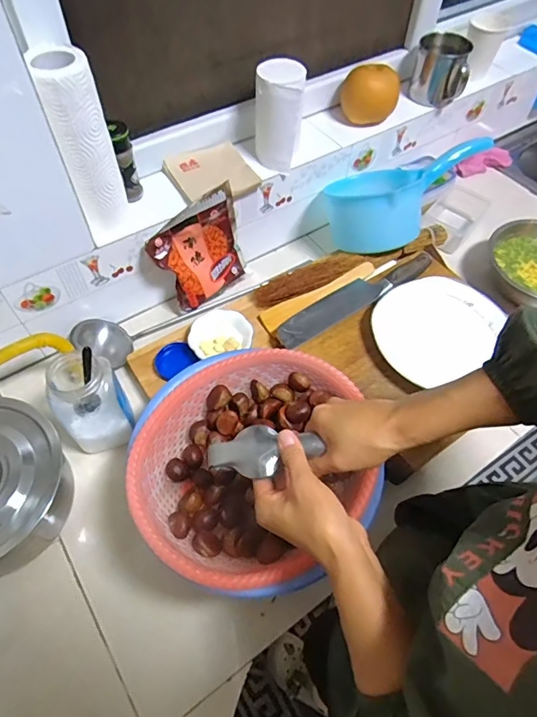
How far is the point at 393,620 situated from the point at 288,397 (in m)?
0.29

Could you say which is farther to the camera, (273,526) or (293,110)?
(293,110)

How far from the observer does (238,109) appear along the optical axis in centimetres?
72.8

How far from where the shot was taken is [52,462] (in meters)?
0.57

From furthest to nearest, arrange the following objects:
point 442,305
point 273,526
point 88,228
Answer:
point 442,305 → point 88,228 → point 273,526

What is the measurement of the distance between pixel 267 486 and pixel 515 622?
0.23 m

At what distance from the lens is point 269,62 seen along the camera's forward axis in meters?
0.65

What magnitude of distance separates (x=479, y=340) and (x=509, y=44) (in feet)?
2.45

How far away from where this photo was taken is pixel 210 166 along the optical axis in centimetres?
71.6

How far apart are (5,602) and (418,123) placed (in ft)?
3.29

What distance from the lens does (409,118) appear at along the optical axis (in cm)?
88.6

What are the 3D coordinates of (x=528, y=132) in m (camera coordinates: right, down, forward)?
(0.620, -0.538, 1.087)

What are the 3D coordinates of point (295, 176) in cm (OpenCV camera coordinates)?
(4.4, -30.3, 75.9)

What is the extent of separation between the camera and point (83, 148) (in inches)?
21.43

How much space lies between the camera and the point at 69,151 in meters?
0.53

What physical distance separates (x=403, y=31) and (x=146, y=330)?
27.69 inches

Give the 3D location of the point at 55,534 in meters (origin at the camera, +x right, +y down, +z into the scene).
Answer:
(-0.274, 0.226, 0.586)

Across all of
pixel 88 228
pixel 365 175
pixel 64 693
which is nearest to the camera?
pixel 64 693

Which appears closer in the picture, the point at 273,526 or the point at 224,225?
the point at 273,526

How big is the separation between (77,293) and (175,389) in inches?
9.73

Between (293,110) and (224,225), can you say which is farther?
(224,225)

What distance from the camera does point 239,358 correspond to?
0.57 meters

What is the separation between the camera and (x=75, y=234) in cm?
60.6
